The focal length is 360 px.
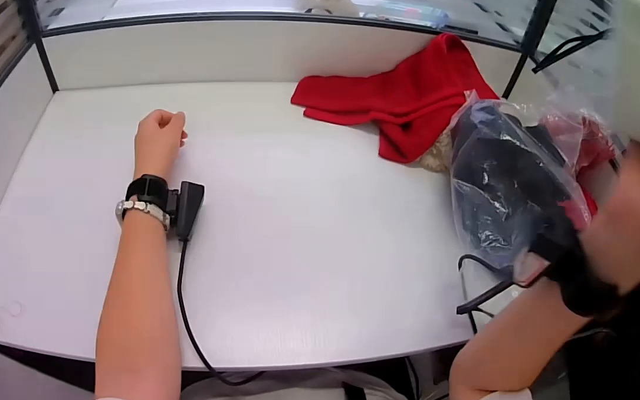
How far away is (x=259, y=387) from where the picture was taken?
1.380 feet

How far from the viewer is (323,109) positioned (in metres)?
0.606

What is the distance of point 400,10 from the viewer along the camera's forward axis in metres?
0.796

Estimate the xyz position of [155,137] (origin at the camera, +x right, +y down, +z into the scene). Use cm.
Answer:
(-21.1, -8.0, 43.1)

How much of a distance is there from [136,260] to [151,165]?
0.418 feet

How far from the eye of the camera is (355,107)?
0.599m

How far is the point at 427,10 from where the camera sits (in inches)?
31.58

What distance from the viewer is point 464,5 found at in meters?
0.857

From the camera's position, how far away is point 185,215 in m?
0.407

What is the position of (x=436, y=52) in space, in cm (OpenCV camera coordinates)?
(22.2, -26.1, 60.2)

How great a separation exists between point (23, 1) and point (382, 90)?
2.145ft

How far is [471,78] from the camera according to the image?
0.596m

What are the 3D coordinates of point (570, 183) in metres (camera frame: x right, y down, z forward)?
(0.370, -0.017, 0.435)

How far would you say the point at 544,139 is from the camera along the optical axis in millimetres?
476
